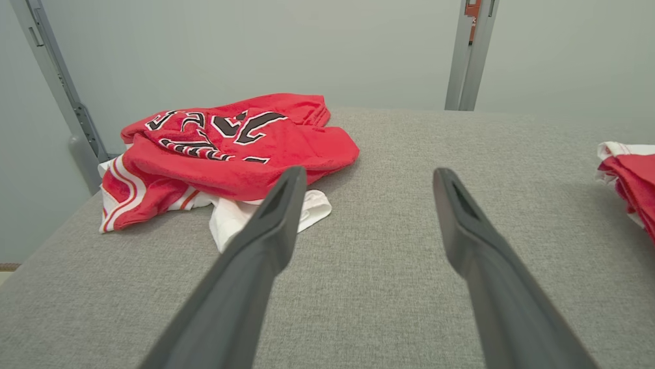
1. The spot at pixel (232, 225) — depth?
24.0 centimetres from the camera.
2. Estimate the distance that separates the spot at pixel (90, 231) and the spot at pixel (336, 150).
I'd say 23.2 centimetres.
3. Could you check which is nearer to the camera, the spot at pixel (575, 205) or the spot at pixel (351, 341)?
The spot at pixel (351, 341) is the nearer one.
4. What is the direct line distance between the spot at pixel (351, 341) and the spot at pixel (575, 205)?
Close to 23.1 centimetres.
5. Work out how far the spot at pixel (644, 254) is from the spot at pixel (84, 156).
Around 91.5 centimetres.
